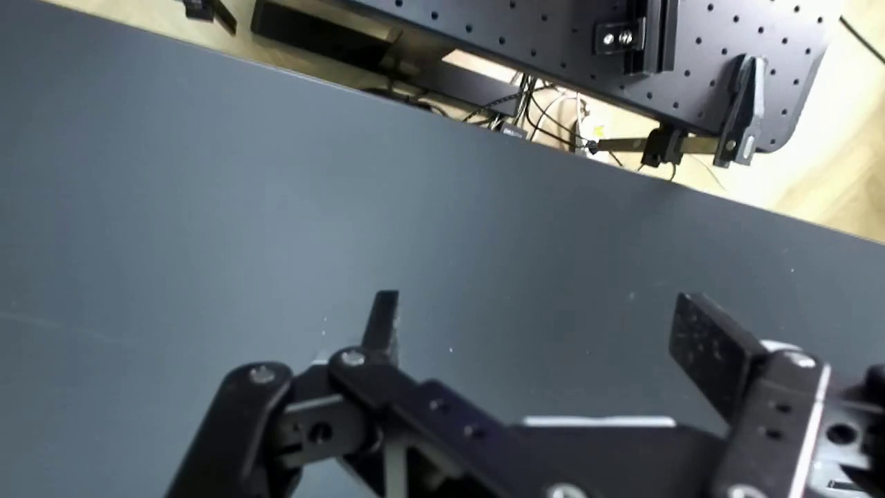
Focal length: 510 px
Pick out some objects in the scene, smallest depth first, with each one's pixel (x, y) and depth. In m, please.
black metal bracket: [646, 40], 0.466 m
black perforated metal board: [552, 39], 0.480 m
black metal bracket: [740, 133], 0.512 m

